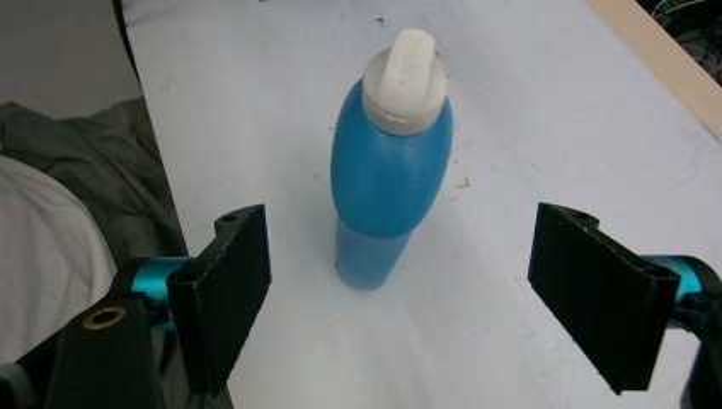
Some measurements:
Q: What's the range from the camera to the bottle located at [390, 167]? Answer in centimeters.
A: 14.7 centimeters
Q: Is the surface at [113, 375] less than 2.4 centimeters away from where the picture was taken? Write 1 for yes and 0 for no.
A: 0
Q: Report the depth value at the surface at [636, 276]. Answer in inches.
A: 2.6 inches
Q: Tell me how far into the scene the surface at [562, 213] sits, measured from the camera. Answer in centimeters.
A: 8.7 centimeters
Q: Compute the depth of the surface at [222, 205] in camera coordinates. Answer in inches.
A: 12.5 inches
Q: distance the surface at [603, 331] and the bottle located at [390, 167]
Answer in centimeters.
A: 9.1 centimeters
